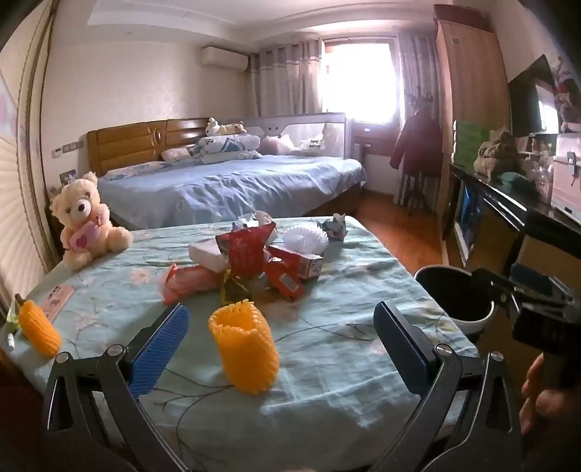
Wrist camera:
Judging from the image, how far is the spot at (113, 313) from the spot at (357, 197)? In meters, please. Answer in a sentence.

The Euclidean distance from the spot at (113, 313) to the spot at (357, 197) measures 2.03 m.

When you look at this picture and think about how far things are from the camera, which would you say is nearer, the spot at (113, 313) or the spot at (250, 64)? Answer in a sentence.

In the comparison between the spot at (113, 313) and the spot at (250, 64), the closer to the camera is the spot at (113, 313).

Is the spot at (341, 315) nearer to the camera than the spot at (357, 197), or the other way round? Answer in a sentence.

Out of the spot at (357, 197) and the spot at (341, 315), closest to the camera is the spot at (341, 315).

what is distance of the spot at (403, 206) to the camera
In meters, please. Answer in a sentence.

The depth at the spot at (403, 206) is 2.36 m.

